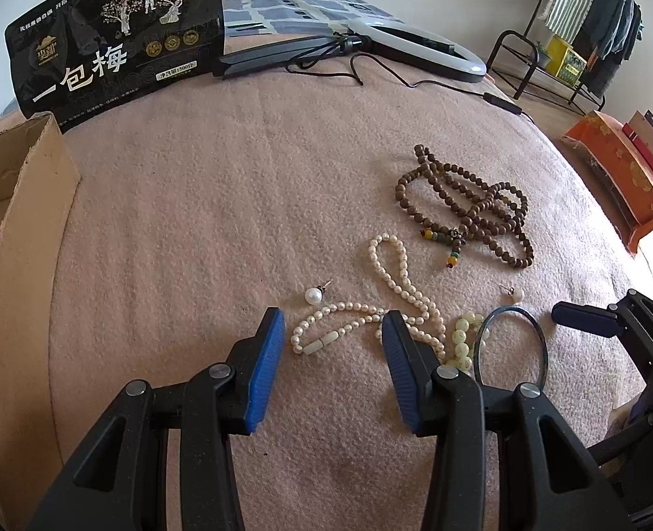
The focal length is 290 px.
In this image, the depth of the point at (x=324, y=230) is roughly 16.5 centimetres.
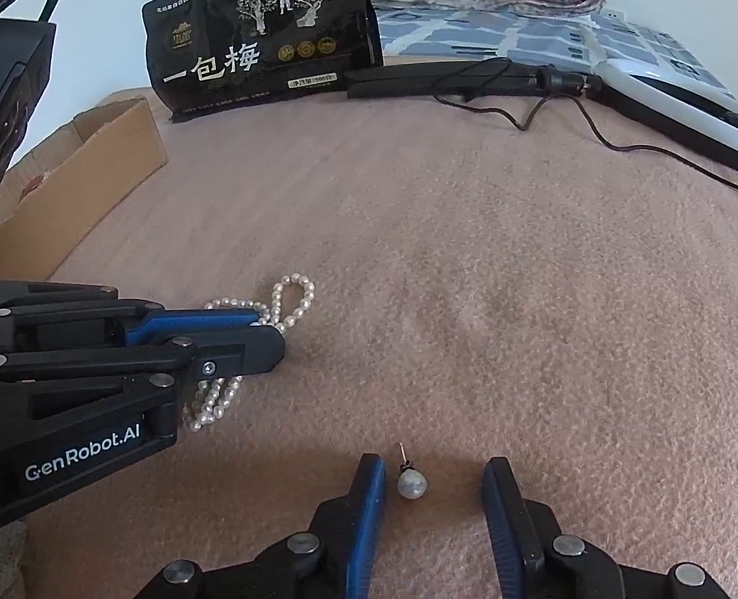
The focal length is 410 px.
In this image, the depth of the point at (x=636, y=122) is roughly 28.1 centimetres.
